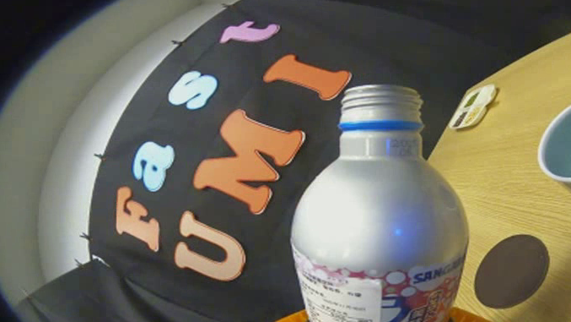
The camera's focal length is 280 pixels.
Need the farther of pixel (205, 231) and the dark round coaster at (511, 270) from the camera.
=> pixel (205, 231)
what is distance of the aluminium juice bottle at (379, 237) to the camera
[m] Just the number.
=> 0.072
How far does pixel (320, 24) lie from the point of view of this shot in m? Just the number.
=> 0.773
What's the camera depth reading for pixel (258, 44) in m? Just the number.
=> 0.814
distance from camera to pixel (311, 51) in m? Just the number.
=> 0.776
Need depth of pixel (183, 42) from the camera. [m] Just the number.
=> 0.886
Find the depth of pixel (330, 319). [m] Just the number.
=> 0.084
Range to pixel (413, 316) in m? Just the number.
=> 0.071
